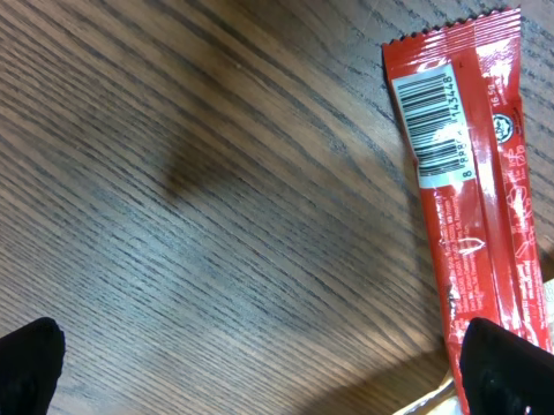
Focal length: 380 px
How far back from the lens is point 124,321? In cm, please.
14.5 cm
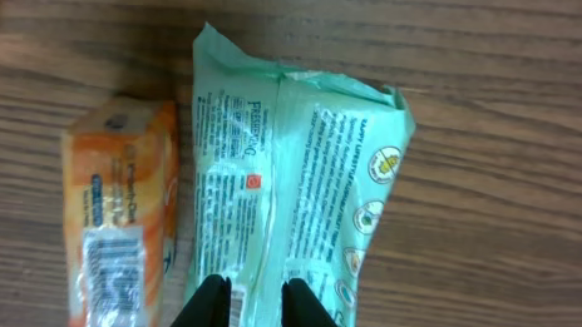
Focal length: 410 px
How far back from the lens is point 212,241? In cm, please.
14.5 cm
